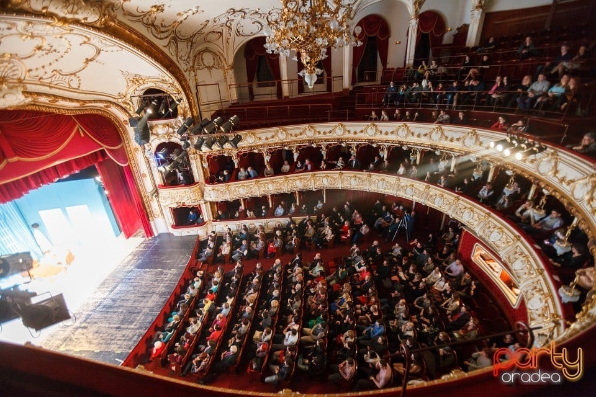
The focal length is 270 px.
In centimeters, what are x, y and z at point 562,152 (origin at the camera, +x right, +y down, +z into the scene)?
(454, -79, 465)

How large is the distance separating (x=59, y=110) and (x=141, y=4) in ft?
11.9

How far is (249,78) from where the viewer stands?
11.9 metres

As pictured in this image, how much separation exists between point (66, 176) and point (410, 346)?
10.8m

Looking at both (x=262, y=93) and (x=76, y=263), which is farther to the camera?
(x=262, y=93)

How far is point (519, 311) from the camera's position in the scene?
6.02 meters

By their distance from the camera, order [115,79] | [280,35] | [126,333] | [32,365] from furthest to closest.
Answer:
[115,79] > [126,333] > [280,35] > [32,365]

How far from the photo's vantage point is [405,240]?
31.7 ft

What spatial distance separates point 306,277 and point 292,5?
6.77m

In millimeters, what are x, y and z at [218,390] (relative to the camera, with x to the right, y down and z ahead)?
(-324, 786, 1109)

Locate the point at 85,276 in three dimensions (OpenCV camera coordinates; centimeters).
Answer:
(-712, 261, 909)

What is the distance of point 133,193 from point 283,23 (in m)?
9.46

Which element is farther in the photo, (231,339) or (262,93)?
(262,93)

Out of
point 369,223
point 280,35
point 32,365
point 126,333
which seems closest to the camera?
point 32,365

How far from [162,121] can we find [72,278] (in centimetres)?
606

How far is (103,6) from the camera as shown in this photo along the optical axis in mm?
6117

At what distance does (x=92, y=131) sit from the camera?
8.65 metres

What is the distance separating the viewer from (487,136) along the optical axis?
6492 millimetres

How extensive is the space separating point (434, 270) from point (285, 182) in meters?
5.85

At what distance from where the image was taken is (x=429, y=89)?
26.9ft

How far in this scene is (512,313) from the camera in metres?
6.27

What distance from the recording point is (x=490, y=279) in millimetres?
7160

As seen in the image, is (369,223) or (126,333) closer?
(126,333)
